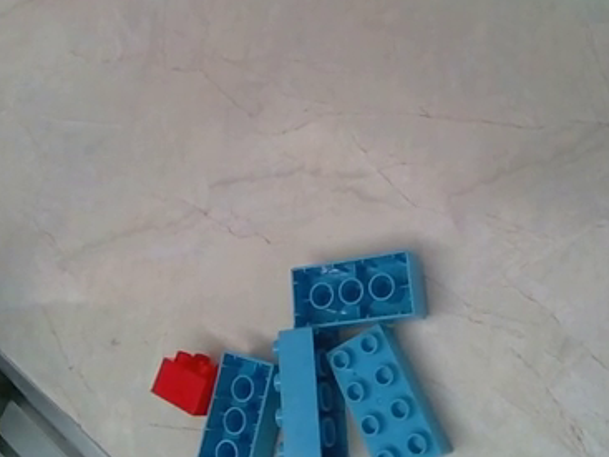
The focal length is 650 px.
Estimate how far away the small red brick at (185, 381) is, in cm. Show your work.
True size ≈ 2.6 cm
Edges: (177, 405), (194, 355)
Size in pixels = √((194 - 177)² + (405 - 355)²) = 53 px
Distance = focal length · true size / size in pixels = 650 · 2.6 / 53 = 31.9 cm
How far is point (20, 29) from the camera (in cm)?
56.3
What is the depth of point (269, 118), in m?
0.406
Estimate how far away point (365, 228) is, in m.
0.352
